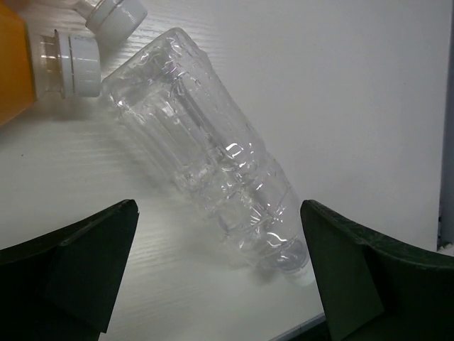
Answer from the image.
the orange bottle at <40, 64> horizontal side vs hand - left
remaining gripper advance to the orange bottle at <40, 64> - 3.3 cm
